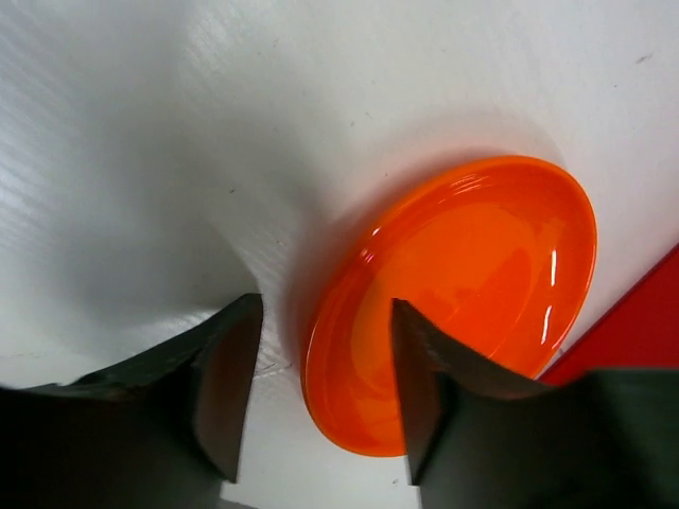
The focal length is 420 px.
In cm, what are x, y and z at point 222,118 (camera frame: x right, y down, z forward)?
(-3.3, -3.9, 11.7)

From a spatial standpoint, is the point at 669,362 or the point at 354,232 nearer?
the point at 354,232

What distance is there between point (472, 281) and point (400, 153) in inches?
2.76

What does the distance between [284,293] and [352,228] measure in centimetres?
3.4

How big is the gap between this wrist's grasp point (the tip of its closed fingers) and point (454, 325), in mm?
74

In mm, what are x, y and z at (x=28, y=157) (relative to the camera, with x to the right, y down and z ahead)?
(-78, -25, 103)

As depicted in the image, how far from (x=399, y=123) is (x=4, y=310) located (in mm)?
132

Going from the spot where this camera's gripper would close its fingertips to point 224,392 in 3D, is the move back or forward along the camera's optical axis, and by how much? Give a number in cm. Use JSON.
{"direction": "back", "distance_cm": 4.8}

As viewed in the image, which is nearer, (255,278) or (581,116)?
(255,278)

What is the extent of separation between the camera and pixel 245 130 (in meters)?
0.121

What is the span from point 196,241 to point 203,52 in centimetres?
5.4

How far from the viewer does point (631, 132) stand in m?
0.193

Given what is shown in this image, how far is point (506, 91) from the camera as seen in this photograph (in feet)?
0.502

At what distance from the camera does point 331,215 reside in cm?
14.6

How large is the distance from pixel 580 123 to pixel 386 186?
95 millimetres

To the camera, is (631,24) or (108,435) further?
(631,24)

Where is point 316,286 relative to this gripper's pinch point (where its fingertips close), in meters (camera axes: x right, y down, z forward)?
(-0.003, -0.006, 0.008)

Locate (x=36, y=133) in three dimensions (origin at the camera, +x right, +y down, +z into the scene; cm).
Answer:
(-7.4, -3.1, 10.1)

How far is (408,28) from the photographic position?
0.418 feet

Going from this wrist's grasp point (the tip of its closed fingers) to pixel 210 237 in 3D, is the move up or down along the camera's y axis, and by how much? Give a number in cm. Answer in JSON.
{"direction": "up", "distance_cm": 2.3}

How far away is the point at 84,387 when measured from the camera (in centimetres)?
6.5

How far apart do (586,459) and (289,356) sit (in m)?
0.142

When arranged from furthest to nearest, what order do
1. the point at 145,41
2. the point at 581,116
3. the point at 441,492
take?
the point at 581,116, the point at 145,41, the point at 441,492

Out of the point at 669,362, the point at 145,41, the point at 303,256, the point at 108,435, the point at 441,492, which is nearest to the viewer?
the point at 108,435

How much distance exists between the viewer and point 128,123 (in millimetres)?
108

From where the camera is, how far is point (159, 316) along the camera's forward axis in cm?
13.7

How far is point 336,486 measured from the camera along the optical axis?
0.741 ft
